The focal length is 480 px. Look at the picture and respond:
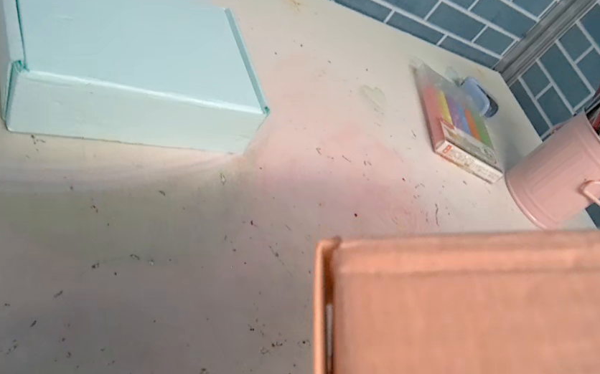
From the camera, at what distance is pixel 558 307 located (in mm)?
63

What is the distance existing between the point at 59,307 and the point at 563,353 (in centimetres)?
23.6

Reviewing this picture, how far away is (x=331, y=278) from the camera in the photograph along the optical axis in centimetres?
6.8

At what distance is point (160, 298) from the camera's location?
269 mm

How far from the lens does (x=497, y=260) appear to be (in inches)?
2.58

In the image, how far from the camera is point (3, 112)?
0.28m

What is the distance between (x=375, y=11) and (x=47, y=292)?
0.59 metres

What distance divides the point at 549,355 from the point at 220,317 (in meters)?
0.24

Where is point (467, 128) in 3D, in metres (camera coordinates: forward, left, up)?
(0.580, -0.206, 0.064)

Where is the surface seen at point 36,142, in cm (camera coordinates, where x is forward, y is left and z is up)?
(28.5, 14.8, 2.2)

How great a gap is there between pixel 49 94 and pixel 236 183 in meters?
0.13

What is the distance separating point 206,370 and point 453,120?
427mm

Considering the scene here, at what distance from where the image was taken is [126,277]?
266 mm

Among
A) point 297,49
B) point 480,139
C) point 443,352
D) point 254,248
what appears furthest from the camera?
point 480,139

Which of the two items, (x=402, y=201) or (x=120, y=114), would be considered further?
(x=402, y=201)

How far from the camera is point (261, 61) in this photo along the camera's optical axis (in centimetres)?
45.4

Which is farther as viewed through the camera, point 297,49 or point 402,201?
point 297,49

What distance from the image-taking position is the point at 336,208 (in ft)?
1.28

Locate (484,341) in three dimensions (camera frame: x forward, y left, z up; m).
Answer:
(0.061, -0.024, -0.019)

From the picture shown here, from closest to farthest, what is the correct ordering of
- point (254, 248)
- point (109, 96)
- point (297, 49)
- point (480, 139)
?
point (109, 96) < point (254, 248) < point (297, 49) < point (480, 139)

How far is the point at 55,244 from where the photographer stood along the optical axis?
25.7 centimetres

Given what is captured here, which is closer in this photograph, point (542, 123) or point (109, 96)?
point (109, 96)

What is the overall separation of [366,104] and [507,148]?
27.3 cm
